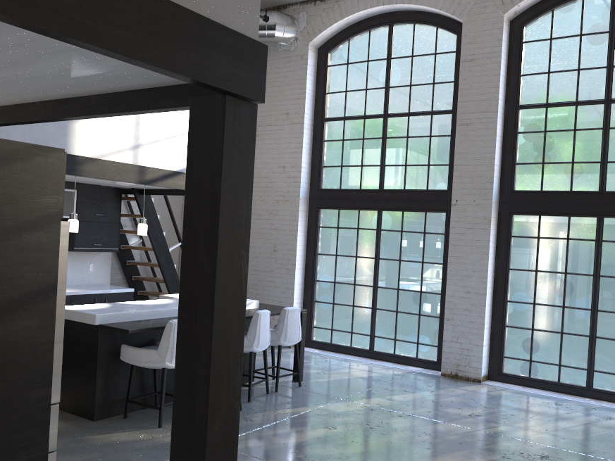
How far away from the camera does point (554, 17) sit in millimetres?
7994

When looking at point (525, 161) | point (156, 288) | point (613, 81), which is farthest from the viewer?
point (156, 288)

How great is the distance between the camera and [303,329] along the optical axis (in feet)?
24.6

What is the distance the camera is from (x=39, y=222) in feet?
11.7

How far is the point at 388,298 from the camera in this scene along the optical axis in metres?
9.14

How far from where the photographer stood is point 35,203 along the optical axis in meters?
3.53

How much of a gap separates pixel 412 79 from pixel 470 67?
3.36ft

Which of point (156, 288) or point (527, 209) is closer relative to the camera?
point (527, 209)

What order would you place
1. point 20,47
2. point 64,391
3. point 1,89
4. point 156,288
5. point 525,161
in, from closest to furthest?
point 20,47
point 1,89
point 64,391
point 525,161
point 156,288

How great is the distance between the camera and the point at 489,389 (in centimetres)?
765

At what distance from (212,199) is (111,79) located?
0.66m

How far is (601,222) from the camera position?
7544 millimetres

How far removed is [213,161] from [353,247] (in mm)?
7605

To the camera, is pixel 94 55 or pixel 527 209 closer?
pixel 94 55

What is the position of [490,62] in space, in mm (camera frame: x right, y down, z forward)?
(2368, -2166, 8107)

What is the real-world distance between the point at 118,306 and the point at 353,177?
4553 mm

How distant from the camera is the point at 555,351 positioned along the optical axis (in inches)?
307

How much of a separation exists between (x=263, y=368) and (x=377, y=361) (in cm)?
234

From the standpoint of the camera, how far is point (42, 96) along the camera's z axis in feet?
8.69

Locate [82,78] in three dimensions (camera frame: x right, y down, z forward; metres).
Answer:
(-0.81, -0.55, 2.27)

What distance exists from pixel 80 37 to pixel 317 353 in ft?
26.9

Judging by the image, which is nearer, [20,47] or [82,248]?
[20,47]

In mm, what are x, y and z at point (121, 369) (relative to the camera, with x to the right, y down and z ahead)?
(-1719, 1283, 5758)
